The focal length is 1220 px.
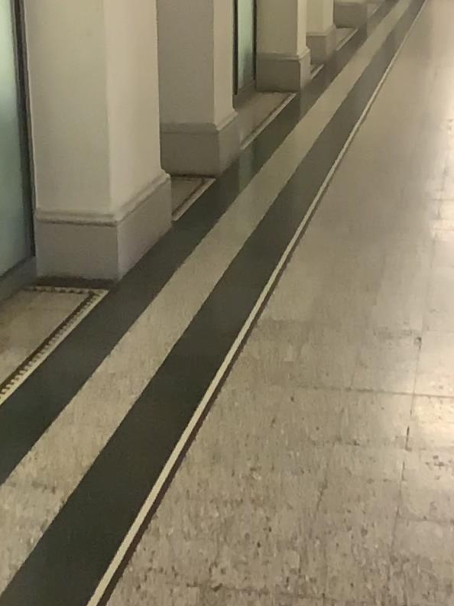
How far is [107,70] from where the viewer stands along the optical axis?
474 cm

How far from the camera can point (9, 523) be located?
10.0 ft

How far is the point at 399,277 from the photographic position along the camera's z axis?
4924mm

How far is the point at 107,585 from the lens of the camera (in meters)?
2.78

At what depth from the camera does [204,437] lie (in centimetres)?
355

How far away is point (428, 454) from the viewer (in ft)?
11.2

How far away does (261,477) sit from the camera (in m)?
3.30

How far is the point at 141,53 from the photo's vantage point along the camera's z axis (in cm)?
497

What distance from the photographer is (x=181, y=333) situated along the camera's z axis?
435 centimetres
